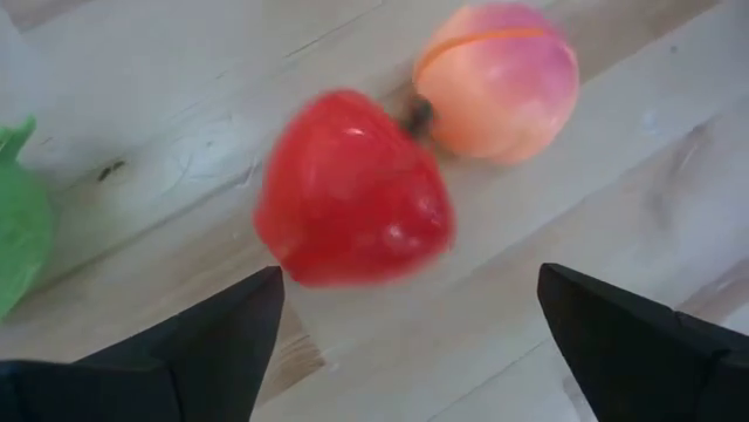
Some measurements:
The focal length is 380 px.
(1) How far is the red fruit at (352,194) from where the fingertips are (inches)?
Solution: That's about 1 in.
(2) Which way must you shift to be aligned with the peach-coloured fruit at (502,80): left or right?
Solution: I'm going with right.
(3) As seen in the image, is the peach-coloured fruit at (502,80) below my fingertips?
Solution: No.
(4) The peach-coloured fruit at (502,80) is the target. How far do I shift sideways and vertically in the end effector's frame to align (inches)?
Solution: You'd move 1 in right and 2 in up.
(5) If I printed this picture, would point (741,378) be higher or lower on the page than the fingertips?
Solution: Point (741,378) is lower in the picture.
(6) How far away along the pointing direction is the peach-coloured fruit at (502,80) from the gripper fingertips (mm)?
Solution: Still 26 mm.
